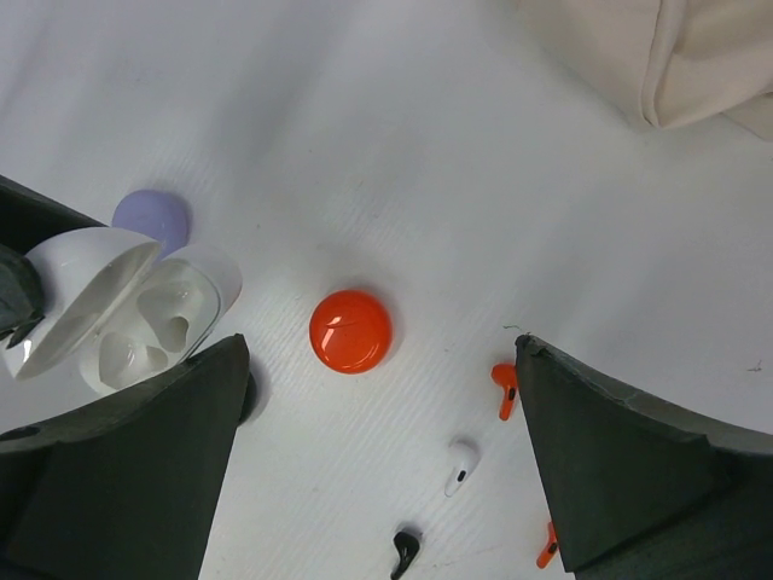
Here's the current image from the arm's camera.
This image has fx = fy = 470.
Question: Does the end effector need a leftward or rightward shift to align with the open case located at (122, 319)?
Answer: left

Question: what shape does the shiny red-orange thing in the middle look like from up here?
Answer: it looks round, like a circle.

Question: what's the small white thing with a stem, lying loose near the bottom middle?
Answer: a white earbud

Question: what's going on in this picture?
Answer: a gripper is over a white surface with small rounded cases and some loose earbuds scattered around, and there's beige fabric in the top right corner.

